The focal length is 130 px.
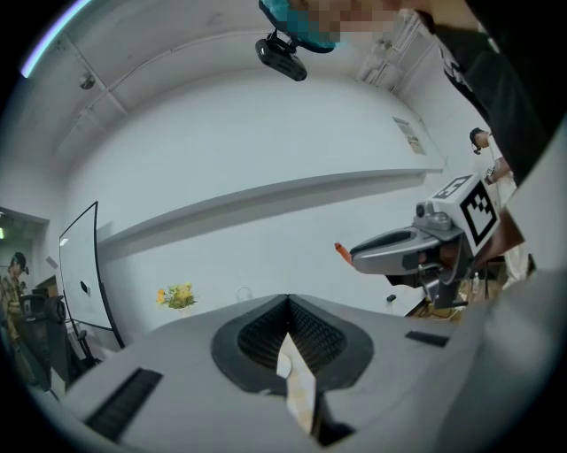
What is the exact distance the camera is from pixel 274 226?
2.903ft

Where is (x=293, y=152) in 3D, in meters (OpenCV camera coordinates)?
(0.056, -0.486, 0.819)

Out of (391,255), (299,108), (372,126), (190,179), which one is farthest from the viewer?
(372,126)

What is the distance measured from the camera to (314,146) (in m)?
0.85

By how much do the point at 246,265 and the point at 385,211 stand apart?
121.0 centimetres

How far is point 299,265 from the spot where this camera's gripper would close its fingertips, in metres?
0.79

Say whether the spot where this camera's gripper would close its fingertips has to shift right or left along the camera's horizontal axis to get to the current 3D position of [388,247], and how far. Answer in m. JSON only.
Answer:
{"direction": "right", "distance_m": 0.112}

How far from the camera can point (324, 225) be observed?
0.92 meters

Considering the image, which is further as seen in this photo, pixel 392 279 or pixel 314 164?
pixel 314 164

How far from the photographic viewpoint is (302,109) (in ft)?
2.97

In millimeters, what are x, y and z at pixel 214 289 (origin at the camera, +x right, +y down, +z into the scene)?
(-470, 429, 784)

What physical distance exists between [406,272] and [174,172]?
1129 millimetres

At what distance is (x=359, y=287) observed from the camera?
2.922 feet

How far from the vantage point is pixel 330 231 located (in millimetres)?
922

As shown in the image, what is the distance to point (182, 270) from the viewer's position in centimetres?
77.4

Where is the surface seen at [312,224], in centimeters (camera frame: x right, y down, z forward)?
(18.8, -1.1, 91.5)

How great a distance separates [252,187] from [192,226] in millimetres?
512

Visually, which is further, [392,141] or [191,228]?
[392,141]

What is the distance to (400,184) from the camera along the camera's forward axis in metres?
1.08

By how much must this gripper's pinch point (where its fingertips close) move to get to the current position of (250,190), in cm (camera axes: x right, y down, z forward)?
(-21.7, -26.5, 66.1)

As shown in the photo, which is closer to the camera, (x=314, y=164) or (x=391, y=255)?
(x=391, y=255)

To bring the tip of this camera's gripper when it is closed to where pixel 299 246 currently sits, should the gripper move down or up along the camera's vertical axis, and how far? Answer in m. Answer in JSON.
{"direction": "down", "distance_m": 0.085}

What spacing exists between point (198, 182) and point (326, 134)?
3.188 feet

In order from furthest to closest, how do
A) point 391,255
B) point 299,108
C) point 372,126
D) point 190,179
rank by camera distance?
1. point 372,126
2. point 299,108
3. point 190,179
4. point 391,255

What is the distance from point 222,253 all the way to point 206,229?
19.9 centimetres

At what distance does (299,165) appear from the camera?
2.649 feet

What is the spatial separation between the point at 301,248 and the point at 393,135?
1522 millimetres
